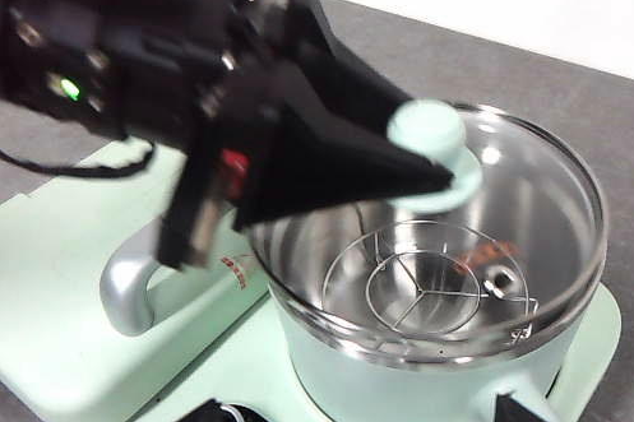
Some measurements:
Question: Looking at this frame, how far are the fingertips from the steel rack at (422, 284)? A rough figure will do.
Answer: 20 cm from the fingertips.

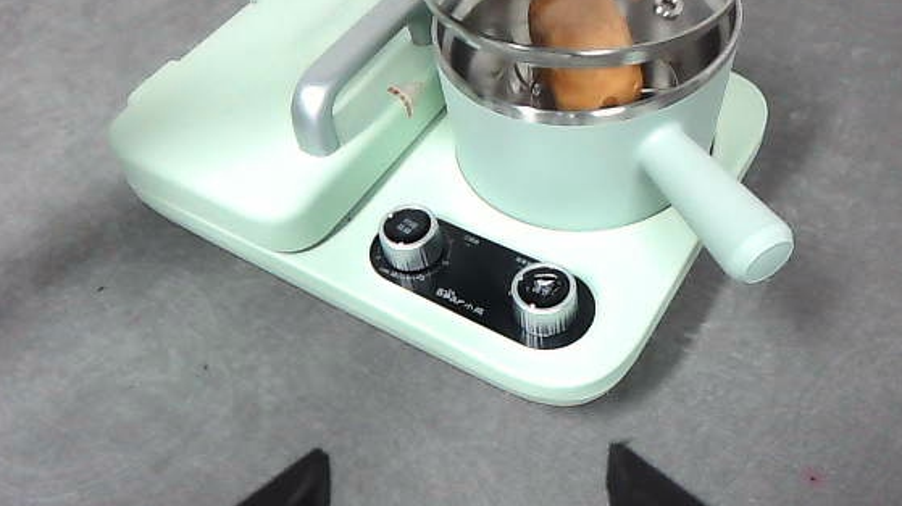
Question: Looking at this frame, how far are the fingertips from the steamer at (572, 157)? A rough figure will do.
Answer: 25 cm from the fingertips.

